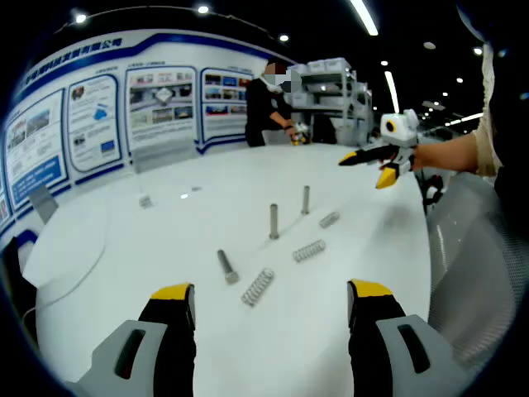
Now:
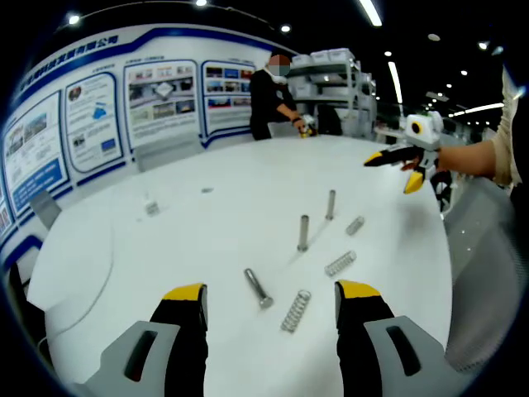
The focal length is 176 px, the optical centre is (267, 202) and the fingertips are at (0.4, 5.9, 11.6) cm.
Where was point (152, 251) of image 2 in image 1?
[141, 237]
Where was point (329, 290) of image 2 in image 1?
[295, 273]
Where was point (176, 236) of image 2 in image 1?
[164, 225]
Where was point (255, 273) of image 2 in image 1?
[227, 254]
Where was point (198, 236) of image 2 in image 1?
[183, 225]
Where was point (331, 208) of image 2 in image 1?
[306, 203]
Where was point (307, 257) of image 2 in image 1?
[277, 244]
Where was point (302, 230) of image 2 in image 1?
[272, 219]
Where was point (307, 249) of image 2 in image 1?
[279, 237]
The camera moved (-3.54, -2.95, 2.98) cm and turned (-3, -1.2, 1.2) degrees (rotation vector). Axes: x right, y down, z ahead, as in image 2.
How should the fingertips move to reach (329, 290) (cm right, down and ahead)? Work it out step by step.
Match in image 1: (295, 273)
Lens distortion: too large to triangulate
Depth by eye ~ 18.7 cm
Right of the camera ~ 7.6 cm
Down from the camera ~ 10.9 cm
Offset = (right, down, depth) - fingertips = (7.6, 10.9, 18.7) - (0.4, 5.9, 11.6) = (7.2, 5.0, 7.1) cm
Would closing now pinch that exact spot? no
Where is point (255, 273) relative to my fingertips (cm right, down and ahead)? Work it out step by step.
Match in image 1: (227, 254)
Lens distortion: small
Without the rotation = (227, 254) rotated by (3, 1.2, -1.2) degrees = (232, 245)
Disparity in y = 245 - 273 = -28 px
Pixels from centre = 245 - 202 = 43 px
Depth = (focal length * move down - pixels from centre * move ahead) / disparity = (176 * (-2.95) - 43 * 2.98) / (-28) = (-519.2 - 128.14) / (-28) = -647.34 / (-28) = 23.1 cm
Right of the camera ~ -1.6 cm
Down from the camera ~ 9.9 cm
Offset = (right, down, depth) - fingertips = (-1.6, 9.9, 23.1) - (0.4, 5.9, 11.6) = (-2.0, 4.0, 11.5) cm
Would closing now pinch that exact spot? no
